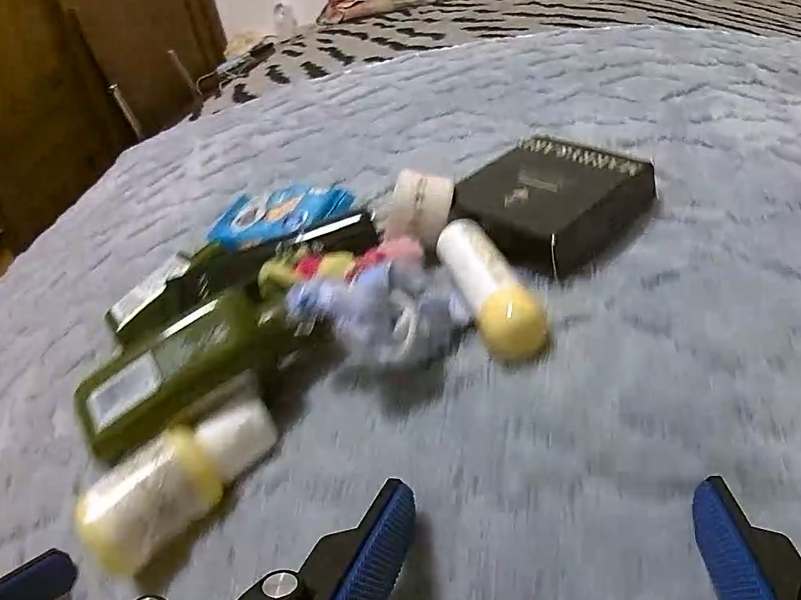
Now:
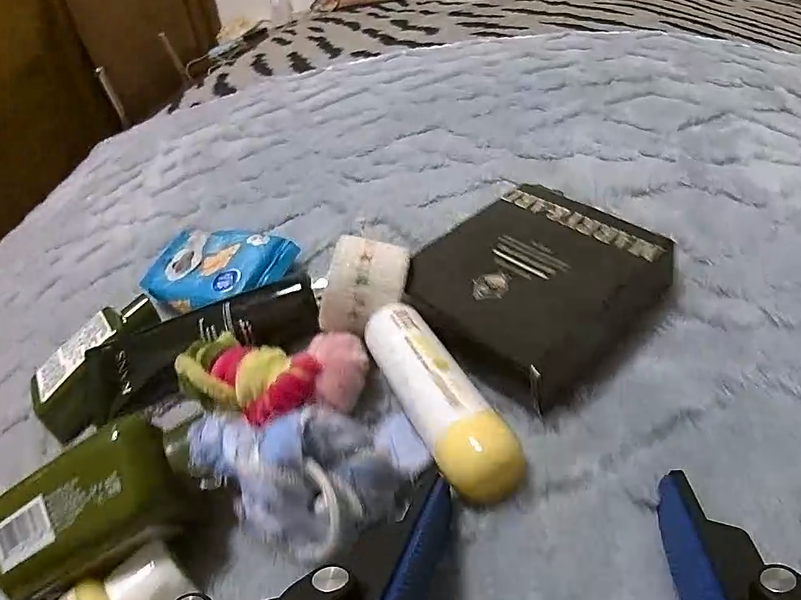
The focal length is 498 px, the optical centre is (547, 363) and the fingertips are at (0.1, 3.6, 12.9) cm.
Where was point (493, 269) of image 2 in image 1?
[518, 187]
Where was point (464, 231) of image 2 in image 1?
[493, 167]
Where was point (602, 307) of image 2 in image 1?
[600, 203]
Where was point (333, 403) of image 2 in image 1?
[408, 261]
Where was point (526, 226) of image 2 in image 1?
[540, 161]
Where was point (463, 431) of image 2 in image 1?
[499, 300]
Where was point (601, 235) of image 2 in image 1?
[596, 163]
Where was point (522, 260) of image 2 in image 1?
[539, 180]
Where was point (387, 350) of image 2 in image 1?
[442, 239]
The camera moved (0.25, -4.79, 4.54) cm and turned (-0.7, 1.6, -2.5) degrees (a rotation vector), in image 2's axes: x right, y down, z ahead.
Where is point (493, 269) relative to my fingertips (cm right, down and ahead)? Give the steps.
In image 1: (518, 187)
Lens distortion: too large to triangulate
Depth by eye ≈ 15.5 cm
Right of the camera = (x - centre x) · depth / focal length = (493 - 547) · 15.5 / 498 = -1.7 cm
Down from the camera = (y - centre y) · depth / focal length = (269 - 363) · 15.5 / 498 = -2.9 cm
Offset = (right, down, depth) - fingertips = (-1.7, -2.9, 15.5) - (0.1, 3.6, 12.9) = (-1.8, -6.5, 2.6) cm
If I closed now, would that point be between the fingertips? no
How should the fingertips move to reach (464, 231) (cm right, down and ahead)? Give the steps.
In image 1: (493, 167)
Lens distortion: too large to triangulate
Depth by eye ≈ 17.0 cm
Right of the camera = (x - centre x) · depth / focal length = (464 - 547) · 17.0 / 498 = -2.8 cm
Down from the camera = (y - centre y) · depth / focal length = (231 - 363) · 17.0 / 498 = -4.5 cm
Offset = (right, down, depth) - fingertips = (-2.8, -4.5, 17.0) - (0.1, 3.6, 12.9) = (-2.9, -8.1, 4.1) cm
If I closed now, would that point be between the fingertips? no
